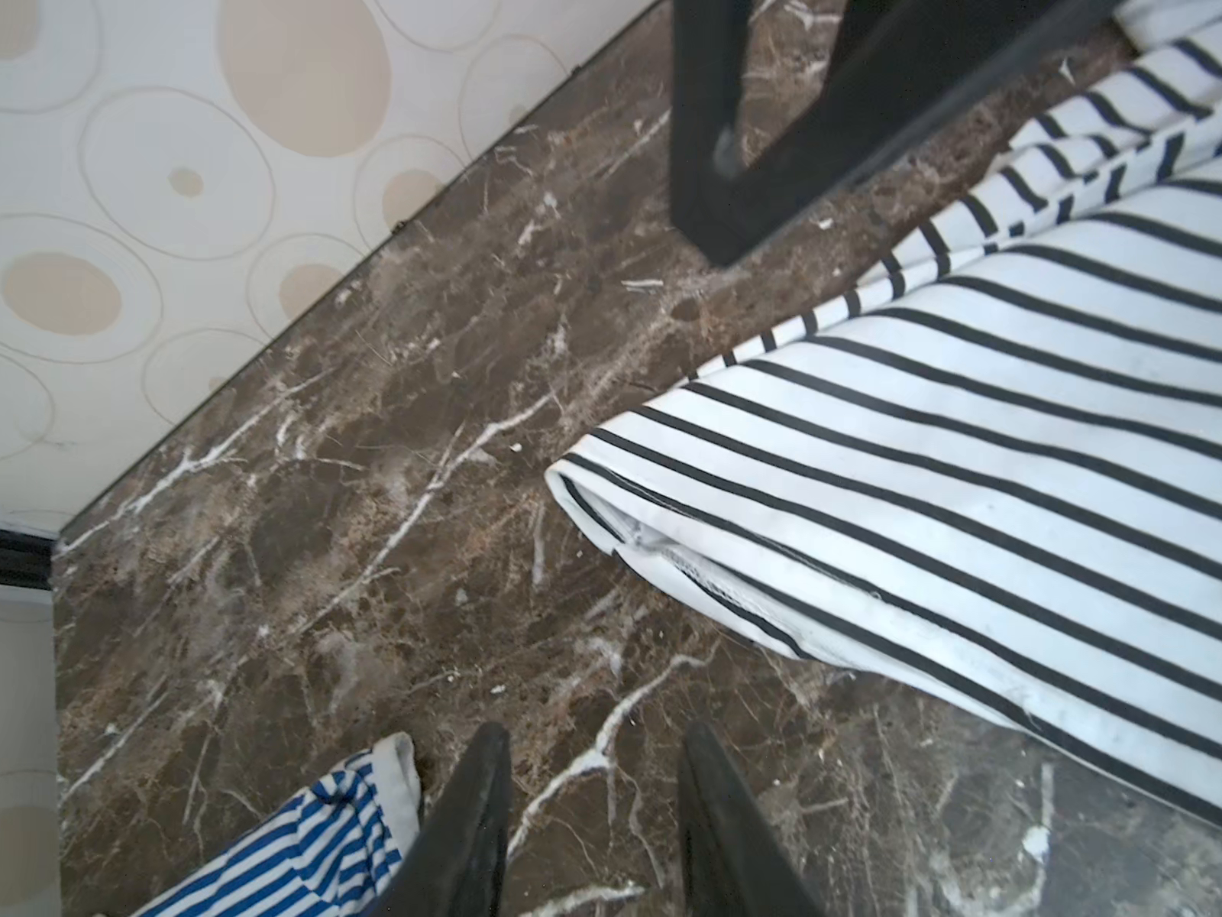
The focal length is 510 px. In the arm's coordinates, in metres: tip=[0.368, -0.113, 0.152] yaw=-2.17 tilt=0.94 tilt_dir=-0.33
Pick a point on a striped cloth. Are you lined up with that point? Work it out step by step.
Striped cloth: at (994, 488)
Spot straight below the gripper: (708, 723)
Offset right in the image ≈ 0.119 m
Offset up in the image ≈ 0.078 m
Image right, in the arm's axes = (cos(yaw), sin(yaw)) = (cos(-2.17), sin(-2.17)) = (-0.564, -0.826)
Image up, in the arm's axes = (-sin(yaw), cos(yaw)) = (0.826, -0.564)
Move = offset right · image right + offset up · image up = 0.119 · (-0.564, -0.826) + 0.078 · (0.826, -0.564) = (-0.003, -0.142) m
Target = tip + move = (0.368, -0.113) + (-0.003, -0.142) = (0.365, -0.255) m
Length of the move = √((-0.003)² + (-0.142)²) = 0.142 m
Lined up (within 0.02 m)? 0.142 ≥ 0.02, so no
